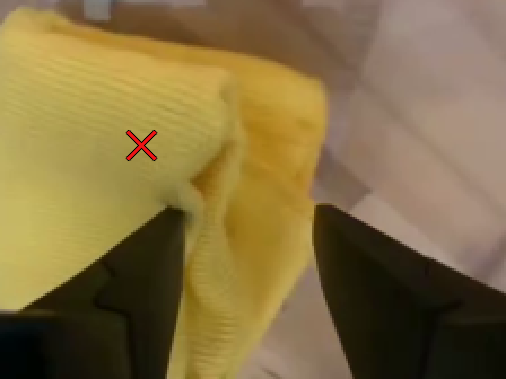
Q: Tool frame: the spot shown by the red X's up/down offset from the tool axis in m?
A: up 0.018 m
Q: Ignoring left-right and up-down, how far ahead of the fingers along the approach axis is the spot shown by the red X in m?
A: 0.006 m
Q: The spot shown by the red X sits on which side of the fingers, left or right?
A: left
